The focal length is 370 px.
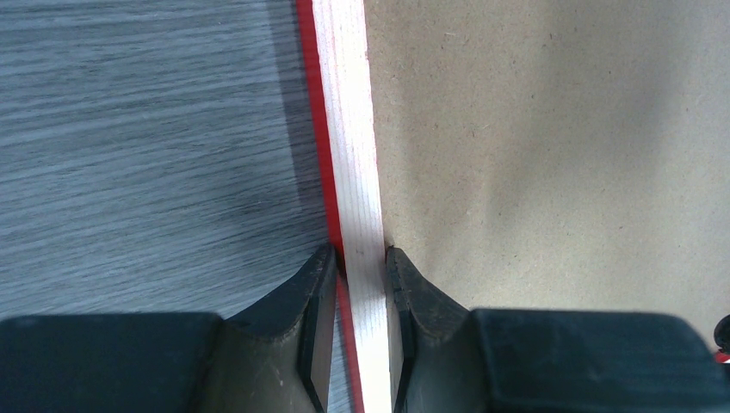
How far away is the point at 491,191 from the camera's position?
159 mm

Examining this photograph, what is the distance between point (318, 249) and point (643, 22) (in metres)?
0.168

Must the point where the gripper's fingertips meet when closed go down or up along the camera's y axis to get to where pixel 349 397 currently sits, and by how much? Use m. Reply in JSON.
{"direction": "down", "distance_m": 0.072}

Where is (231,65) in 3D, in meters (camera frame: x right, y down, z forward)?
(-0.042, -0.045, 0.116)

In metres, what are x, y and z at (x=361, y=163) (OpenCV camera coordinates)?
(-0.001, -0.016, 0.128)

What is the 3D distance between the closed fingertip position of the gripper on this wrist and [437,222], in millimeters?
35

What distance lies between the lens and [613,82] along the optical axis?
0.163 metres

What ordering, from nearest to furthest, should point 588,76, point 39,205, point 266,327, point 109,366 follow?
point 109,366 → point 266,327 → point 39,205 → point 588,76

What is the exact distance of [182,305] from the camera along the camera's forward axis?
0.136 metres

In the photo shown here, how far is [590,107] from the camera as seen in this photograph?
163 millimetres

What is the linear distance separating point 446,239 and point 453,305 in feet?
0.243

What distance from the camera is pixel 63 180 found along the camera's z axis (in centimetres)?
11.0

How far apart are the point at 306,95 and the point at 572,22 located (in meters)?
0.109

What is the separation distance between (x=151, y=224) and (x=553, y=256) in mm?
180

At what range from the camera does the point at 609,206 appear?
0.190 meters

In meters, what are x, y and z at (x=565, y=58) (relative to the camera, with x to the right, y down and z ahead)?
(0.081, -0.061, 0.150)

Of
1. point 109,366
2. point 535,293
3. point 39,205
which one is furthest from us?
point 535,293

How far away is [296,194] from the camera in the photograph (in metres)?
0.138

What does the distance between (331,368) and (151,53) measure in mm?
141

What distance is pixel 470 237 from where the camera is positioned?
163mm

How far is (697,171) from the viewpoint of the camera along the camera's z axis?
0.209 metres

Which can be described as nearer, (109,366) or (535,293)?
(109,366)

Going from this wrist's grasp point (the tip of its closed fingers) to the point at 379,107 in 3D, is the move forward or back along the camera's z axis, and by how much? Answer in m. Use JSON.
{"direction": "back", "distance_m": 0.019}

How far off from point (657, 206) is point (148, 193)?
0.816ft

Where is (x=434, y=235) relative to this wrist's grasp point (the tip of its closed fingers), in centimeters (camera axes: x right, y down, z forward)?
(3.2, -0.7, 0.6)

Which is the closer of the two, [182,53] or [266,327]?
[266,327]

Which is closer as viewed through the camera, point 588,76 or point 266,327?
point 266,327
